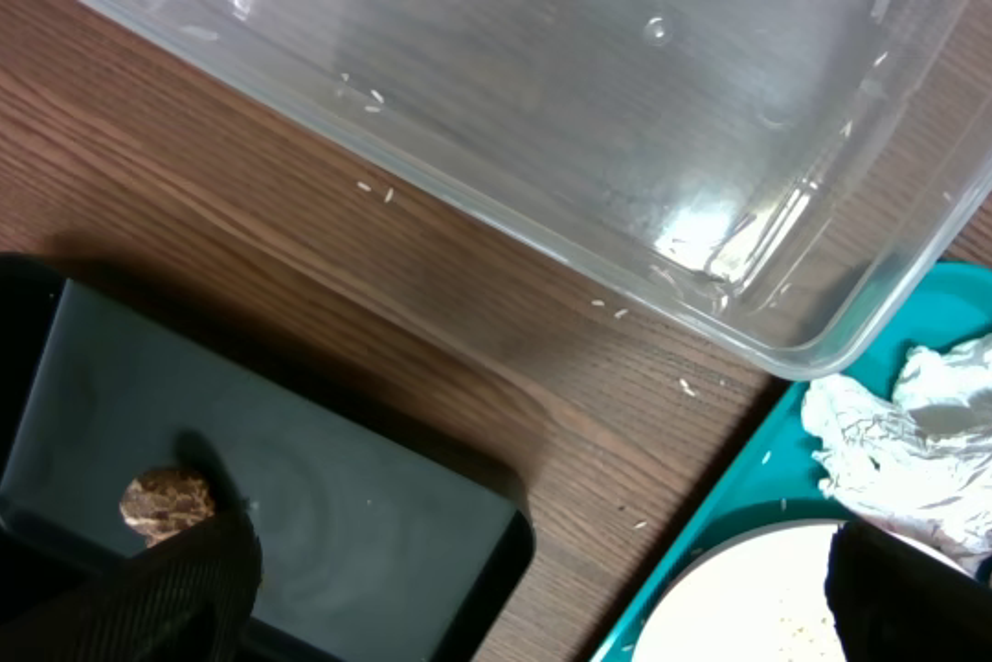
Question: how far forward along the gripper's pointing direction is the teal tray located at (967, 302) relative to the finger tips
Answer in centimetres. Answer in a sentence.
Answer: Ignoring sideways offset, the teal tray located at (967, 302) is ahead of the fingertips along the approach axis by 17.3 centimetres.

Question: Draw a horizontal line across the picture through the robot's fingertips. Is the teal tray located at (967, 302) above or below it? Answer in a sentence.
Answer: The teal tray located at (967, 302) appears above the robot's fingertips in the picture.

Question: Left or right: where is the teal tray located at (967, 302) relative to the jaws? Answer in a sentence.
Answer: Measured against the claw, the teal tray located at (967, 302) lies right.

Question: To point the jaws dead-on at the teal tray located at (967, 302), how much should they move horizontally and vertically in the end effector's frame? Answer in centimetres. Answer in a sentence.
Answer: The sideways and vertical offset from the gripper's axis to the teal tray located at (967, 302) is 18.9 centimetres right and 3.2 centimetres down.

